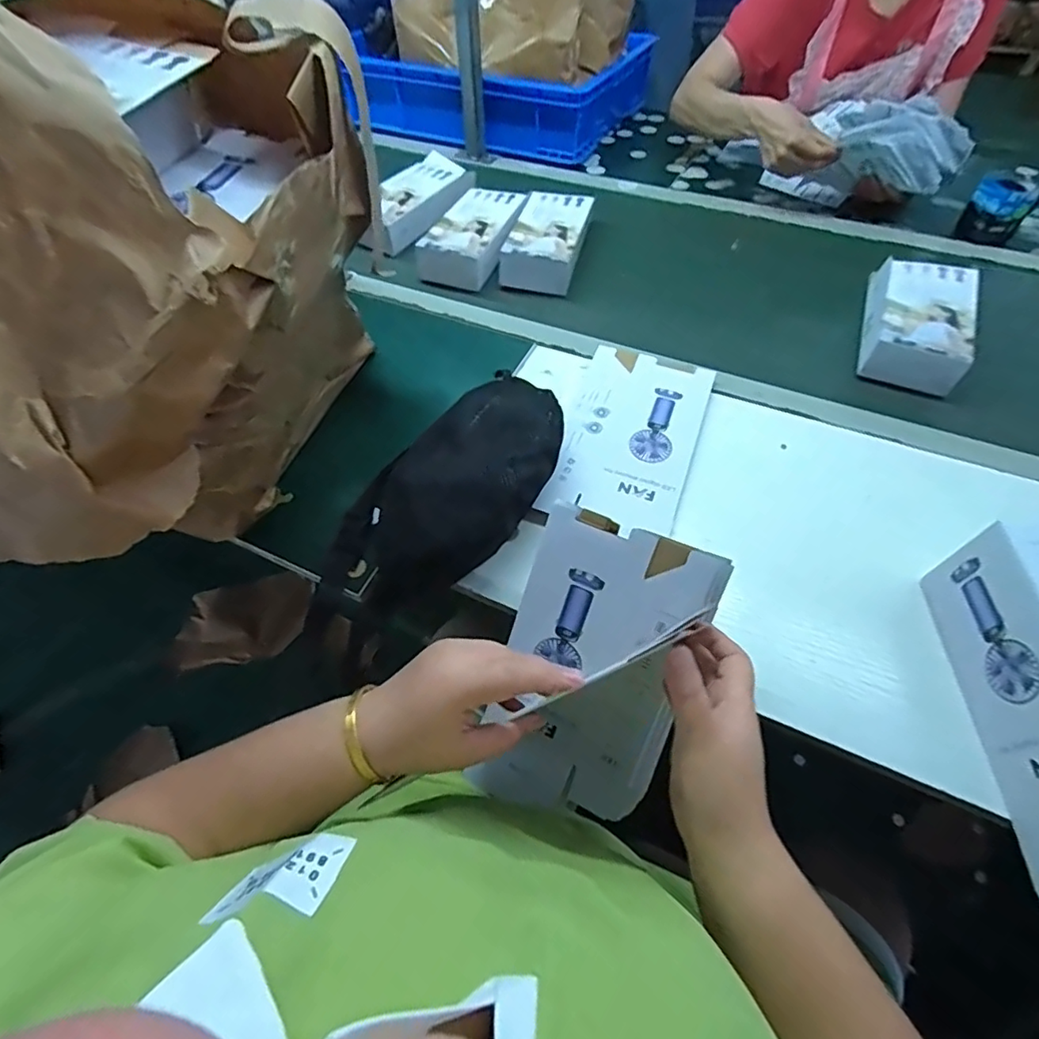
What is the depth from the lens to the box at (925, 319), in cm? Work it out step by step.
Opposite edges: (928, 262), (911, 391)
Physical span across the view ~ 15.8 cm
Span in pixels = sqrt((928 - 911)**2 + (391 - 262)**2) = 130 px
Focal length ~ 570 px
Distance from the camera = focal length * physical span / span in pixels = 570 * 15.8 / 130 = 69.3 cm
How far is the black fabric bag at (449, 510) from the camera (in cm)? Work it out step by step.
Opposite edges: (307, 636), (553, 394)
Physical span across the view ~ 34.0 cm
Span in pixels = sqrt((553 - 307)**2 + (636 - 394)**2) = 345 px
Distance from the camera = focal length * physical span / span in pixels = 570 * 34.0 / 345 = 56.2 cm
